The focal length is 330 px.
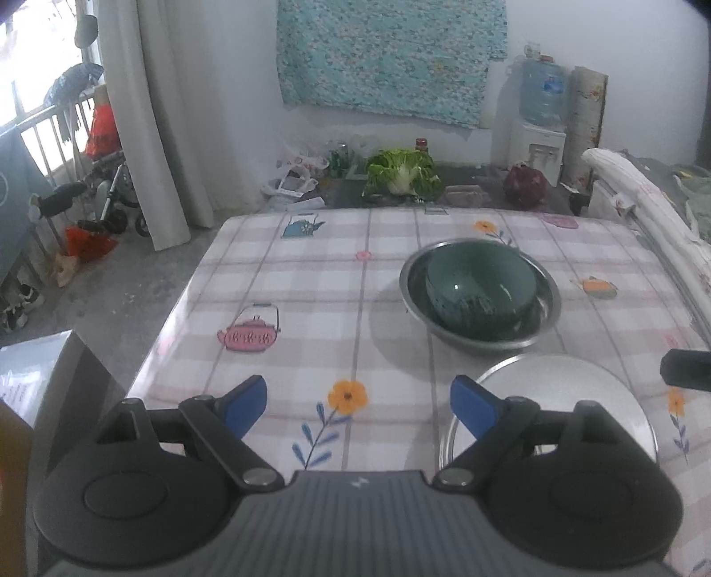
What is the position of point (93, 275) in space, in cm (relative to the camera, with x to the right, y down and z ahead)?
(-148.3, -15.8, 141.2)

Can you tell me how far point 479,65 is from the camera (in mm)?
1501

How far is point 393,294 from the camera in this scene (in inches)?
15.23

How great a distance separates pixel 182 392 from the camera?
0.30 m

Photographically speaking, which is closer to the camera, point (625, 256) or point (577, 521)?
point (577, 521)

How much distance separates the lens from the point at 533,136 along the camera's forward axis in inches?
60.33

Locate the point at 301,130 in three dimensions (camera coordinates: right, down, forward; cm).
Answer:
(-37.9, -114.0, 194.7)

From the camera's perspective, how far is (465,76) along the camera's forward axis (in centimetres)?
156.7

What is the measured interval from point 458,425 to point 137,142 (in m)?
1.58

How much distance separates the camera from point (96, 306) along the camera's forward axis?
120.9 centimetres

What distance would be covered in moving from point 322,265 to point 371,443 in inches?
9.97

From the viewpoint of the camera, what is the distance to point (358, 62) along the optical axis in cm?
159.8

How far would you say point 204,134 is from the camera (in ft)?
4.64

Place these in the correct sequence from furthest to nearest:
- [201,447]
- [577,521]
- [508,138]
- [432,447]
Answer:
[508,138] > [432,447] > [201,447] > [577,521]

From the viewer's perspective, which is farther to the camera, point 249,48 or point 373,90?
point 373,90

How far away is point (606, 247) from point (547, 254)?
14.0 cm

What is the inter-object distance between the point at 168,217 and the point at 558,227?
156.3 centimetres
